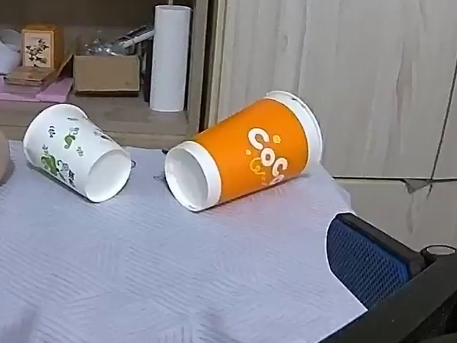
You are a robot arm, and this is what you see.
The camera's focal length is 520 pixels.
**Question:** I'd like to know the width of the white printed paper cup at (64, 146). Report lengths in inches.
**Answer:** 2 inches.

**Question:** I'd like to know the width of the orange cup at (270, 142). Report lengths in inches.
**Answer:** 3 inches.

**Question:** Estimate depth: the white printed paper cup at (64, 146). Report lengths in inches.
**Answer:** 18 inches.

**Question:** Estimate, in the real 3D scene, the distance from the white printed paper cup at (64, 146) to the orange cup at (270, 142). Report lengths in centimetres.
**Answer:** 18 centimetres.

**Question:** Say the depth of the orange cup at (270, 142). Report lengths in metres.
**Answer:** 0.45 metres.

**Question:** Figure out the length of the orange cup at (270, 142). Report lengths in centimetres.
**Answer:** 15 centimetres.

